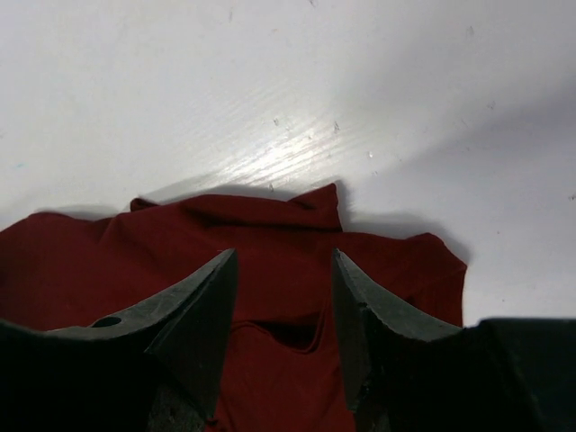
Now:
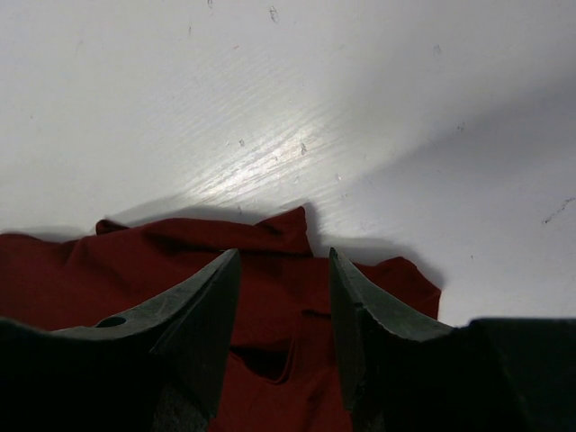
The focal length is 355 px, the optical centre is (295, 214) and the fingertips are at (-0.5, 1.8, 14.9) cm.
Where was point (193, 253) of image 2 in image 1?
[226, 227]
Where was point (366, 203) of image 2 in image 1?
[396, 180]
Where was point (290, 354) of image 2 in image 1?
[319, 324]
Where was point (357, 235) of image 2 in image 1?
[387, 211]
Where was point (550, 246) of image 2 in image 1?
out of view
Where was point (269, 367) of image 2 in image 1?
[298, 338]
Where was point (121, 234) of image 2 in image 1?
[155, 211]
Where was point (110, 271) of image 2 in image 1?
[142, 247]
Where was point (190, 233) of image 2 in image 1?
[222, 209]
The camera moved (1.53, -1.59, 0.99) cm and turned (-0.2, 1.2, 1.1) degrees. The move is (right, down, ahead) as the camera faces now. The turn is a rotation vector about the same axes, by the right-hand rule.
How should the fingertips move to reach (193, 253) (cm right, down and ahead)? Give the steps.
In image 1: (226, 227)
Lens distortion: small
Without the rotation = (226, 227) rotated by (0.2, -1.2, -1.1) degrees = (219, 227)
Shift in x = 219 - 193 = 26 px
Pixels from centre = 219 - 295 = -76 px
Depth = (focal length * move right - pixels from centre * move ahead) / shift = (355 * 1.53 - (-76) * 0.99) / 26 = (543.15 - (-75.24)) / 26 = 618.39 / 26 = 23.8 cm
Right of the camera = (x - centre x) * depth / focal length = (193 - 295) * 23.8 / 355 = -6.8 cm
Down from the camera = (y - centre y) * depth / focal length = (253 - 214) * 23.8 / 355 = 2.6 cm
Offset = (right, down, depth) - fingertips = (-6.8, 2.6, 23.8) - (-0.5, 1.8, 14.9) = (-6.3, 0.8, 8.9) cm
If I closed now, would that point be between the fingertips? no
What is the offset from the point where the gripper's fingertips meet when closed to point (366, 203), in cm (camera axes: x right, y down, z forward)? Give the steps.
In image 1: (396, 180)
Lens distortion: small
Without the rotation = (396, 180) rotated by (0.2, -1.2, -1.1) degrees = (387, 177)
Shift in y = 177 - 203 = -26 px
Pixels from centre = 177 - 214 = -37 px
Depth = (focal length * move down - pixels from centre * move ahead) / shift = (355 * (-1.59) - (-37) * 0.99) / (-26) = (-564.45 - (-36.63)) / (-26) = -527.82 / (-26) = 20.3 cm
Right of the camera = (x - centre x) * depth / focal length = (366 - 295) * 20.3 / 355 = 4.1 cm
Down from the camera = (y - centre y) * depth / focal length = (203 - 214) * 20.3 / 355 = -0.6 cm
Offset = (right, down, depth) - fingertips = (4.1, -0.6, 20.3) - (-0.5, 1.8, 14.9) = (4.6, -2.4, 5.4) cm
If I closed now, would that point be between the fingertips? no
